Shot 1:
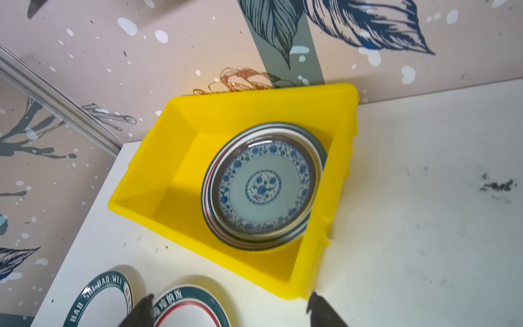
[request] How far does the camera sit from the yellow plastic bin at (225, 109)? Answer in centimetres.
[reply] approximately 43.4cm
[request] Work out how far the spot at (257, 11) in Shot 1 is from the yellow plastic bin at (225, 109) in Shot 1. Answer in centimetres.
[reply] approximately 15.3cm
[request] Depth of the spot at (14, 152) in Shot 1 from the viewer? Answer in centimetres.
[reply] approximately 49.7cm
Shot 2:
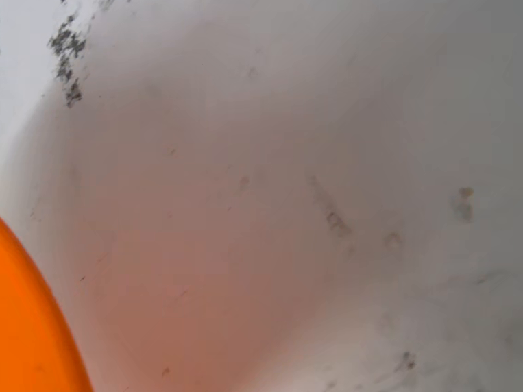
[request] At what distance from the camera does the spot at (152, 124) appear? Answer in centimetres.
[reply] approximately 19.7cm
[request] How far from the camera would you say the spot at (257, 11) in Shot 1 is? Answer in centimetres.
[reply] approximately 34.7cm
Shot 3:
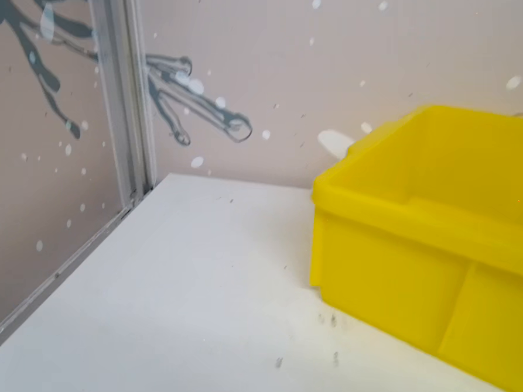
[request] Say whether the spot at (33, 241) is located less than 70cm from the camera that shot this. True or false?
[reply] true
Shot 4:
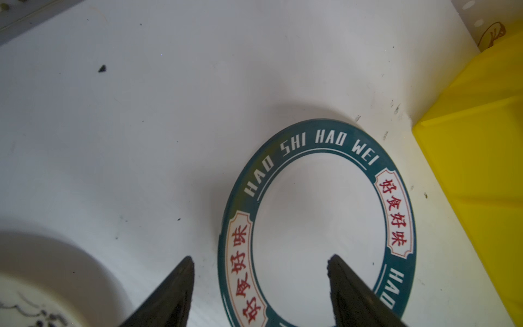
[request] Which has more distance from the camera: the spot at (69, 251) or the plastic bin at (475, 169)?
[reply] the plastic bin at (475, 169)
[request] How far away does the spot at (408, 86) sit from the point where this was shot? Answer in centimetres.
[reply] approximately 21.7cm
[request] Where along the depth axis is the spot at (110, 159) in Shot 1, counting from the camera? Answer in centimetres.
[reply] approximately 70.3cm
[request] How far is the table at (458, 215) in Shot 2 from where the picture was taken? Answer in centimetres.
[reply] approximately 14.0cm
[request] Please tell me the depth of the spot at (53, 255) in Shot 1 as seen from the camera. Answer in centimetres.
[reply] approximately 55.5cm
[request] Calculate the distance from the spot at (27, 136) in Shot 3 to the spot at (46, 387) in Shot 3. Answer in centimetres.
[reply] approximately 23.5cm
